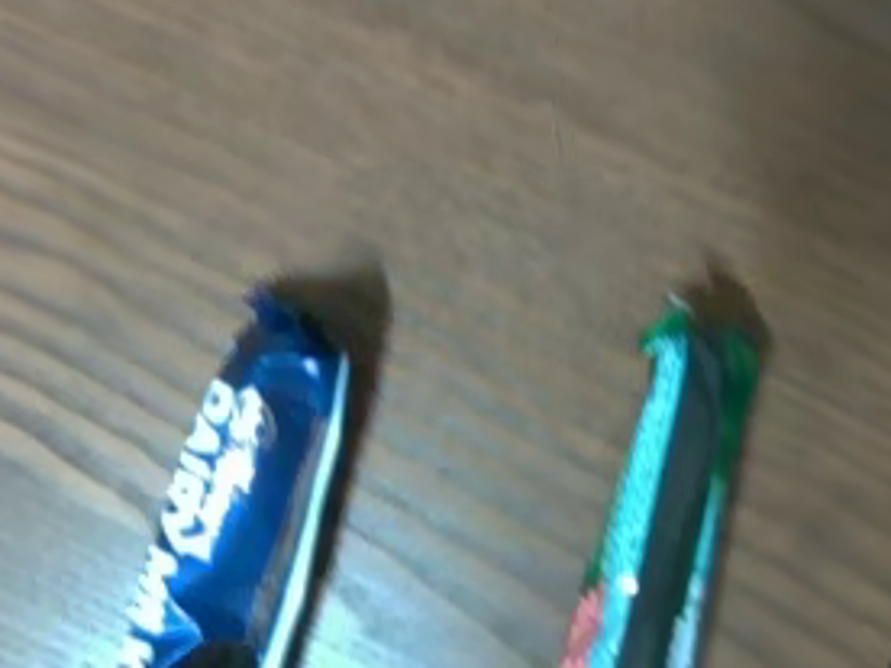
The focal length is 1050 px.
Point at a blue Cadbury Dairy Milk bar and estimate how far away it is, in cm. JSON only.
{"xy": [234, 553], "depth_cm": 24.6}
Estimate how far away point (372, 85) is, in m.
0.275
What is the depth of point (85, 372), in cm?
27.3
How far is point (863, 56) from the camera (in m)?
0.273
